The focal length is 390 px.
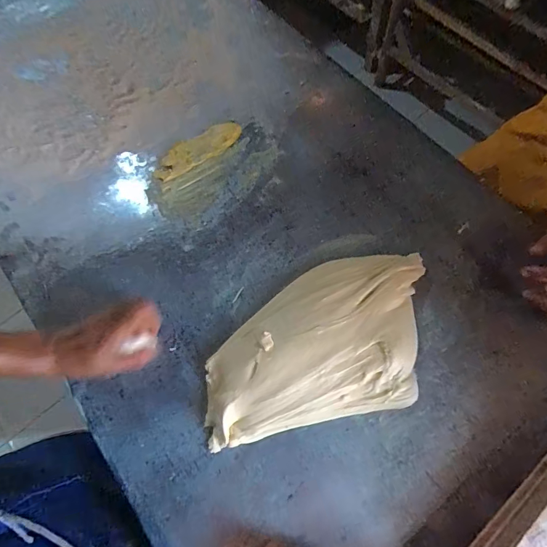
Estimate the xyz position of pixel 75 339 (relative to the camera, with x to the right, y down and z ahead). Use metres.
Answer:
(-0.230, 0.076, 0.451)

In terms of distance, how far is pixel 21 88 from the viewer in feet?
2.64

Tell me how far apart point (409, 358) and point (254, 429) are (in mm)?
199

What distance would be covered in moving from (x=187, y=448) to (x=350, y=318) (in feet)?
0.80

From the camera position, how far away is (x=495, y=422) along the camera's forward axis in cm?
44.9

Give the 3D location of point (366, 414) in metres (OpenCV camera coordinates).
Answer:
(0.108, 0.164, 0.450)

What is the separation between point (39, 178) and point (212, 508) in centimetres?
56.3

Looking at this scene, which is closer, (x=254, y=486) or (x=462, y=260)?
(x=254, y=486)

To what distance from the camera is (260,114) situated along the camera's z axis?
63.6 cm

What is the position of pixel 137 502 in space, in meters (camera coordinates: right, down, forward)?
(-0.149, 0.251, 0.426)

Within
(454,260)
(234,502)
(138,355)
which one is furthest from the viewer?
(454,260)

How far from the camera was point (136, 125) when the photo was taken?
642mm

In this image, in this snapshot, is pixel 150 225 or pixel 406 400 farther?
pixel 150 225

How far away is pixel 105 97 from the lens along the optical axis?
725 mm

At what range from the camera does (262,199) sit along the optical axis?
1.867 ft

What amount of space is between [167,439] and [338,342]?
0.23m

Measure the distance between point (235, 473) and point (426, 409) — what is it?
23.1cm

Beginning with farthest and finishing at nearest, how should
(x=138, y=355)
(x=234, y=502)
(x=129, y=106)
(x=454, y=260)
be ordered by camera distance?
(x=129, y=106), (x=454, y=260), (x=138, y=355), (x=234, y=502)

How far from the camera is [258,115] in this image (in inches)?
25.04

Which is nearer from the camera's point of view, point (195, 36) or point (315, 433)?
point (315, 433)

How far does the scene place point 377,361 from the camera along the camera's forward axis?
45.3cm

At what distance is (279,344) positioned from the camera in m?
0.45

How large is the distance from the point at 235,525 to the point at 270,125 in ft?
1.82
